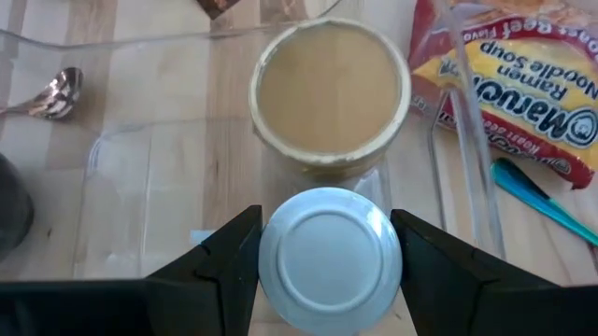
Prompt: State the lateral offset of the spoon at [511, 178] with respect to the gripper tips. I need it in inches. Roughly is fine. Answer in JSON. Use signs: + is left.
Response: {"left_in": -5}

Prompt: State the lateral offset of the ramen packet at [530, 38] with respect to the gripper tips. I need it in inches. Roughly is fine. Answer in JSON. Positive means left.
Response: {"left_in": -5}

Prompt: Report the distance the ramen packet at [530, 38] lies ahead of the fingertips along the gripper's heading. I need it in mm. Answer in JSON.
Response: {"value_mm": 101}

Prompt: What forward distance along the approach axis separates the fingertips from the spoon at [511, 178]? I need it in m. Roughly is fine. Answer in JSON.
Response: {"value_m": 0.09}

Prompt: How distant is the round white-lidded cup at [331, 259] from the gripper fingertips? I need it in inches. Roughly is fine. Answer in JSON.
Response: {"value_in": 1}

